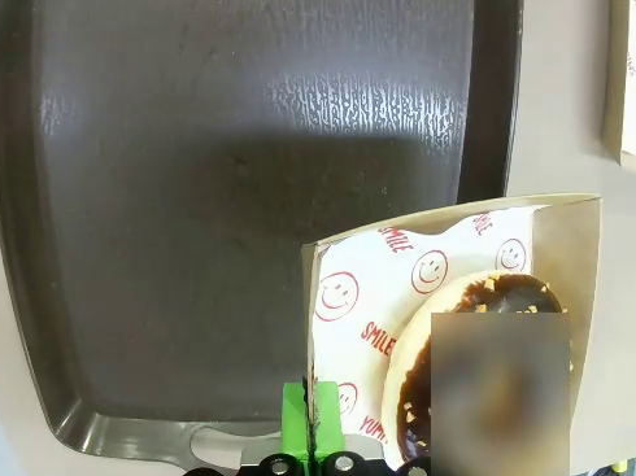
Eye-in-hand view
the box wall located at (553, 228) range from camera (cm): 16.6
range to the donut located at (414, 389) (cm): 14.2
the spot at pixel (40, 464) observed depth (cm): 31.3
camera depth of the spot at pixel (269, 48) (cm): 23.4
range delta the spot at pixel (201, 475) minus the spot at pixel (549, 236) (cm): -7.3
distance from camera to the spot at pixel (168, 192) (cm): 25.3
